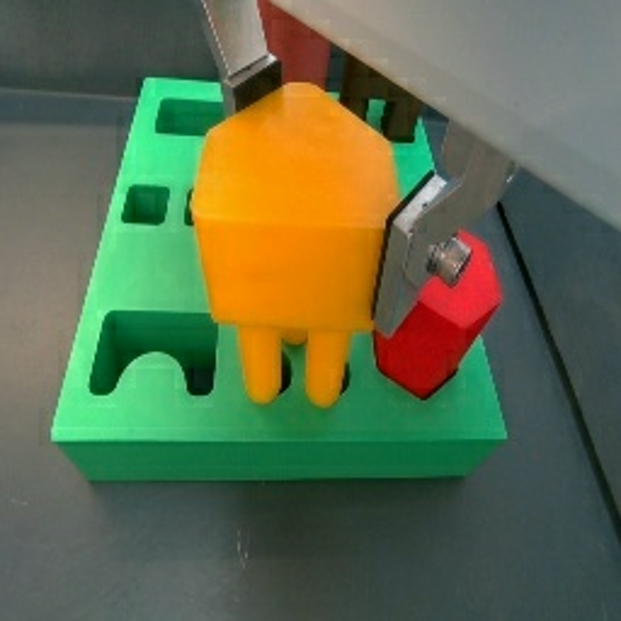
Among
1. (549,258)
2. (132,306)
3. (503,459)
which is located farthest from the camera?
(549,258)

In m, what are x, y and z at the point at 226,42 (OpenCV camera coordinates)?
(-0.025, -0.065, 0.122)

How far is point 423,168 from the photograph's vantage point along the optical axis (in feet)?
0.96

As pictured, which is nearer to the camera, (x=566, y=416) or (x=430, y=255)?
(x=430, y=255)

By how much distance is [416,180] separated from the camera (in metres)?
0.28

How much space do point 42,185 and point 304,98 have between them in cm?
27.9

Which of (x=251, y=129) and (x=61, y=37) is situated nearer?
(x=251, y=129)

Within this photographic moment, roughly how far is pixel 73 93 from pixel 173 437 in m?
0.32

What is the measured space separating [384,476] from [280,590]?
0.08 m

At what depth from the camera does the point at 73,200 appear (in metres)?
0.31

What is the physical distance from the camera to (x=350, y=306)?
0.413 ft

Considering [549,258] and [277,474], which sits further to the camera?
[549,258]

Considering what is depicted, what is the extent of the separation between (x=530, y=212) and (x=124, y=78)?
38.9cm

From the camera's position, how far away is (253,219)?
0.347 ft

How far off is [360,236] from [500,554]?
0.641 feet

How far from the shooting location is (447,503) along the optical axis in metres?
0.23

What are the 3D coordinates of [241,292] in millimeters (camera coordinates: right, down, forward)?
(-20, -4, 123)

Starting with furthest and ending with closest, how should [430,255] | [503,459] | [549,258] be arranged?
[549,258] > [503,459] > [430,255]

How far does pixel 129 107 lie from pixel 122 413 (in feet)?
0.89

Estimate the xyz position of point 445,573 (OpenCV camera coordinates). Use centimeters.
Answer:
(8.1, 11.3, 21.4)

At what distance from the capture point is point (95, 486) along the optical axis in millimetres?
214

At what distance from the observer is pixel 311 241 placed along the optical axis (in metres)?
0.11

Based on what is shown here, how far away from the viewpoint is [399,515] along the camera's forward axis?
0.23 metres
